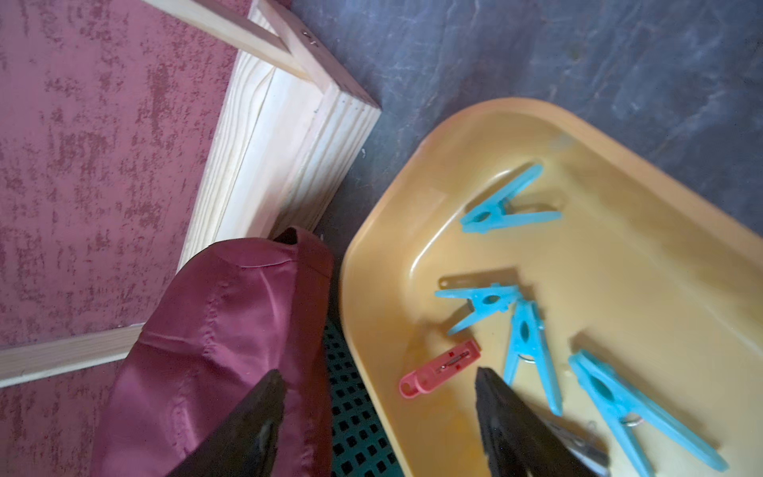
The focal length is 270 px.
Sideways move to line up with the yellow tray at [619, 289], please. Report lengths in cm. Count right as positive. 12.1
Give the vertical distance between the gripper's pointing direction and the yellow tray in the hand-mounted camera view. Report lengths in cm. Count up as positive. 0.4
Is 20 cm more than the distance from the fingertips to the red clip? yes
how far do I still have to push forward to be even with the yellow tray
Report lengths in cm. 4.7
